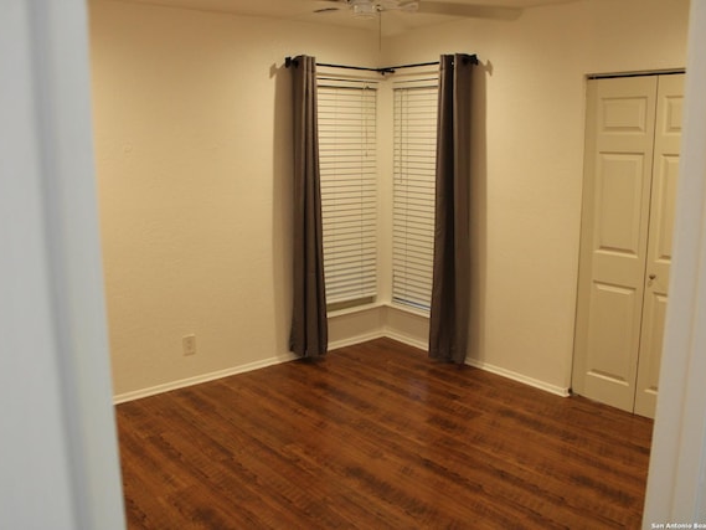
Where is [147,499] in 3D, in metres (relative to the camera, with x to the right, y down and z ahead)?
(-1.02, 1.16, 3.10)

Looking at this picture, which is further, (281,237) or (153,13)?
(281,237)

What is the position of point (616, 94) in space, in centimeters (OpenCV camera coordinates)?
(164, -106, 384)

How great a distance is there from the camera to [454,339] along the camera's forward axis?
4.87 meters

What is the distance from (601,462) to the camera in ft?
11.2

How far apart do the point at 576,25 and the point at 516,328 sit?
2.10 metres

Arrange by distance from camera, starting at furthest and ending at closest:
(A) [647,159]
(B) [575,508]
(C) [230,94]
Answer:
(C) [230,94], (A) [647,159], (B) [575,508]

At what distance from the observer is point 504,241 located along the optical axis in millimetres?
4568

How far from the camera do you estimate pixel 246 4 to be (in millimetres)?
4080

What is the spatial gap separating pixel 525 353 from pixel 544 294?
474 millimetres

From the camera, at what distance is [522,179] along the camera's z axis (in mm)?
4383

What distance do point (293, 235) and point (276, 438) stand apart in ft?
5.58

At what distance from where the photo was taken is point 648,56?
3.60m

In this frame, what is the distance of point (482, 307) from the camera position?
4.80 metres

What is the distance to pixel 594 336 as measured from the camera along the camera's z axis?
415 cm

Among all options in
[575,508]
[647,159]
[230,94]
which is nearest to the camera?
[575,508]

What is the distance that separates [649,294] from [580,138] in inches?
42.8

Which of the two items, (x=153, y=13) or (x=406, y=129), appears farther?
(x=406, y=129)

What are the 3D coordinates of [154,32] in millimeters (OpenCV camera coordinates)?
(-1291, -1510, 4060)

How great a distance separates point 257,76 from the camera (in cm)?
457

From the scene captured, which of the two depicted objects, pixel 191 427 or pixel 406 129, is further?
pixel 406 129

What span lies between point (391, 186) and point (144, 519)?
3.41m

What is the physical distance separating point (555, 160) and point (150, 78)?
274 cm
